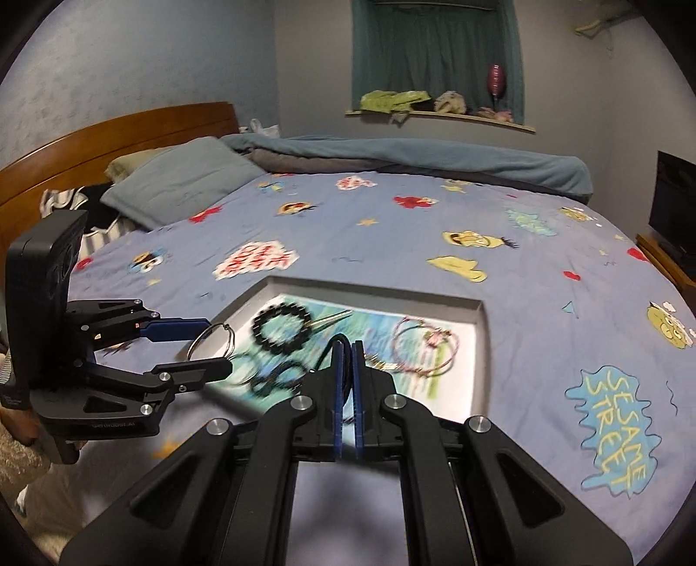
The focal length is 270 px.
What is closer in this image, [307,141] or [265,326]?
[265,326]

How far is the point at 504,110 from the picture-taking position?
1.67 meters

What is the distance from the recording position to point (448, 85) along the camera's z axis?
6.443ft

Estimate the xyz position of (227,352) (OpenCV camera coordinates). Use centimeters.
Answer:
(-13.9, 8.0, 29.0)

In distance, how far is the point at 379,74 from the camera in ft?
6.30

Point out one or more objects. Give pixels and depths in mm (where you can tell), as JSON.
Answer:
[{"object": "blue Sesame Street bedspread", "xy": [478, 227], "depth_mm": 550}, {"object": "tray", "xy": [476, 348], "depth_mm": 249}, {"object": "bangle", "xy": [195, 345]}, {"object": "pillow", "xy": [174, 182], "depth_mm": 815}]

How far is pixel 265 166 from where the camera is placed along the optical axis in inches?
47.40

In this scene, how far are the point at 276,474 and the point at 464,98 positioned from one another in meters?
2.96

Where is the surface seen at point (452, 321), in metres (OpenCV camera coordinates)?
(0.126, 0.041, 0.292)

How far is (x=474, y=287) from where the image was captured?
0.35 metres

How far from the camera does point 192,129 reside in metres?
1.21

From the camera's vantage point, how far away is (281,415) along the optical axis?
73mm

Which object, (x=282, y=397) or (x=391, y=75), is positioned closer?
(x=282, y=397)

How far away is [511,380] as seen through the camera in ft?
0.69

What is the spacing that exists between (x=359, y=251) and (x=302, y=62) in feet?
7.72

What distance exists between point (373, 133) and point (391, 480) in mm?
2353

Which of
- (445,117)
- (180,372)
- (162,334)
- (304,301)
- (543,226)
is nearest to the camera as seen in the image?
(180,372)

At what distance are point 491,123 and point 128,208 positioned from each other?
7.853 ft
